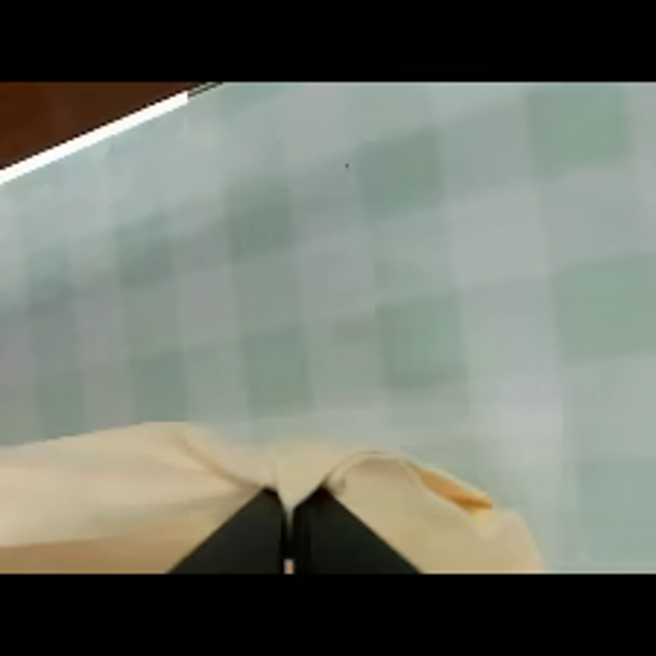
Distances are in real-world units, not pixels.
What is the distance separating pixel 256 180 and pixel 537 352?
17.5 centimetres

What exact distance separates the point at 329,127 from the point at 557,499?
0.701 feet

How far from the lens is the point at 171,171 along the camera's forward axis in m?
0.398

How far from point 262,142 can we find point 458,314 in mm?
146

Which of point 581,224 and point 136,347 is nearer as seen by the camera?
point 581,224

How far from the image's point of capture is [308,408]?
0.351m

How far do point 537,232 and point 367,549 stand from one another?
0.209 m

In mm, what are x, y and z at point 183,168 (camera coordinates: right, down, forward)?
(-60, -115, 394)

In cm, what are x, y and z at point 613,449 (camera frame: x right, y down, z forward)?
(13.8, 3.6, 28.3)

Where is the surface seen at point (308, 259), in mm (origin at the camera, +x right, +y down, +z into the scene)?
(13, -56, 354)

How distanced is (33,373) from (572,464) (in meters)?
0.335

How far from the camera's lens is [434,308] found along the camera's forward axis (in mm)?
322

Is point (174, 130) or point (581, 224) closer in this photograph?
point (581, 224)

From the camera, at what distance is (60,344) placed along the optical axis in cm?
43.8

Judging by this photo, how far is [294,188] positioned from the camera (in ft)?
1.178

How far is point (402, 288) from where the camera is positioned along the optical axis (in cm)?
33.0

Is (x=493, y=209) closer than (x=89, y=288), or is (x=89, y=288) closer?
(x=493, y=209)

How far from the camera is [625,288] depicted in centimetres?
28.3

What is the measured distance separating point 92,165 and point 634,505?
357 millimetres

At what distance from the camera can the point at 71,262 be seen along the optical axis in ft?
1.426

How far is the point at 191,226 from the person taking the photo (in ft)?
1.280
